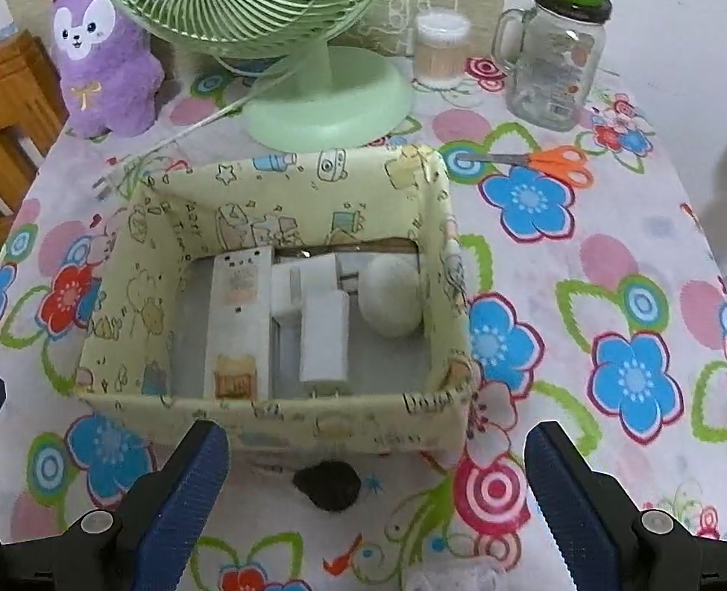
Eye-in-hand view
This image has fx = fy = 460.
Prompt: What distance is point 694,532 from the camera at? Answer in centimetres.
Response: Looks like 21.8 centimetres.

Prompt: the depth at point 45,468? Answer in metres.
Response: Around 0.269 metres.

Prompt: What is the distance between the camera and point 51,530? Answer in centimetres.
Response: Its depth is about 24.5 centimetres.

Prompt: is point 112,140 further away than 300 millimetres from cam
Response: Yes

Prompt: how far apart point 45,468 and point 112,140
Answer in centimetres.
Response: Approximately 36.0 centimetres.

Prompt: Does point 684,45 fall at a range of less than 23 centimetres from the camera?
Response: No

